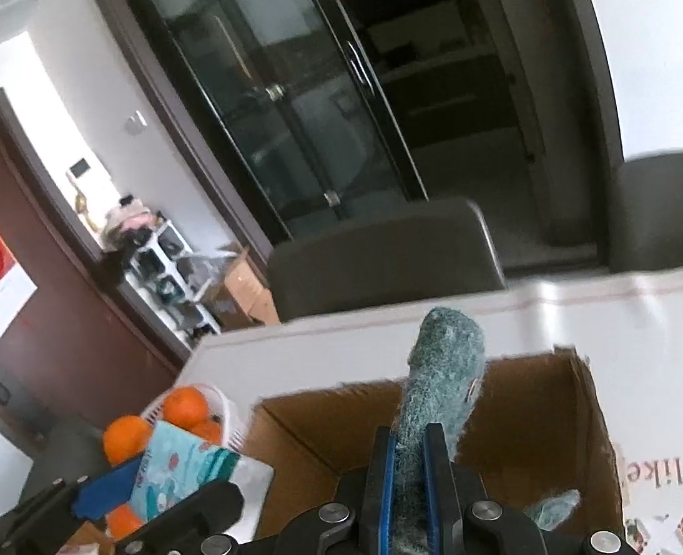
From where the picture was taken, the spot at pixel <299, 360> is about 56.0 centimetres away.
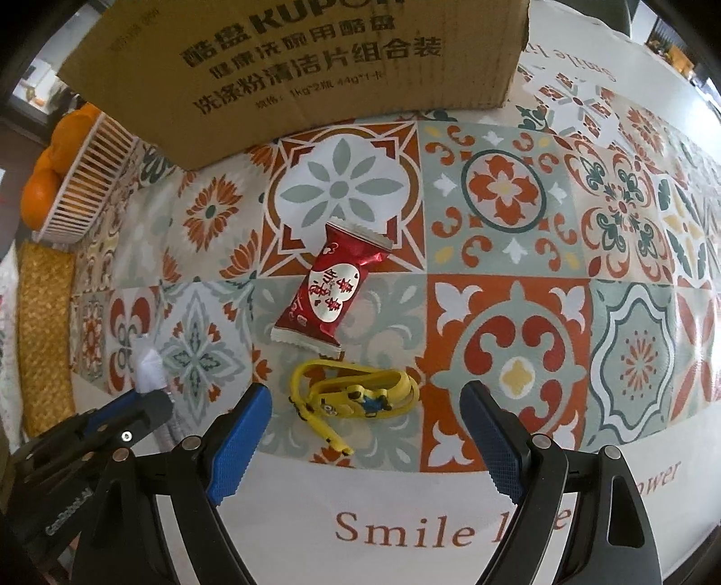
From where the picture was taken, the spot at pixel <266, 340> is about 14.3 centimetres away.
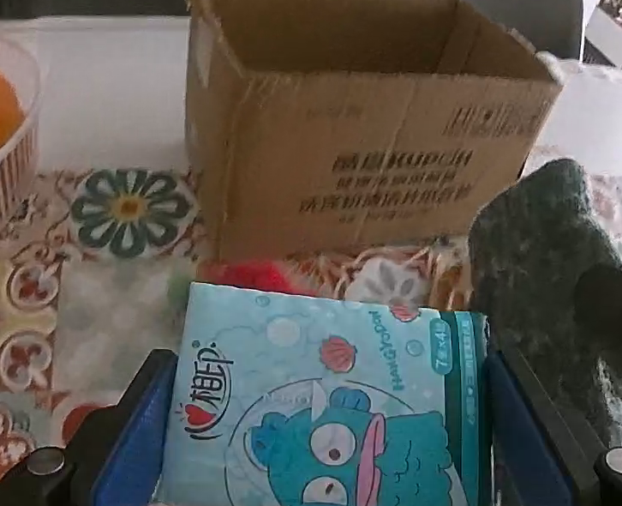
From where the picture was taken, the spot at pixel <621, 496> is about 6.4 centimetres away.
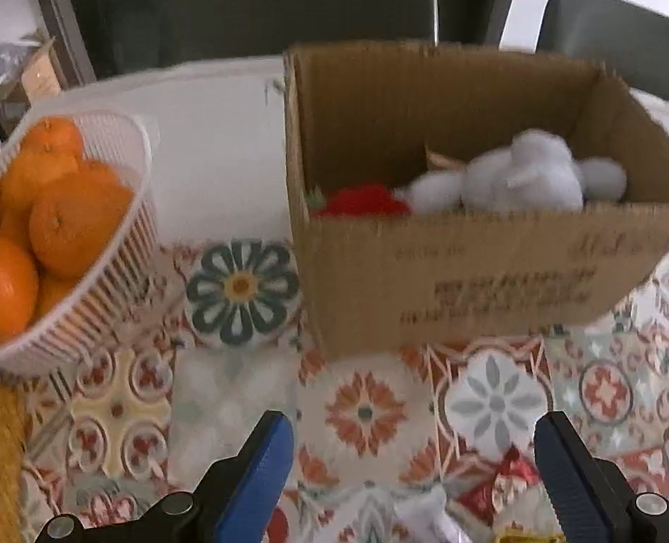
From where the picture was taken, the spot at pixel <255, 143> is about 42.9 centimetres away.
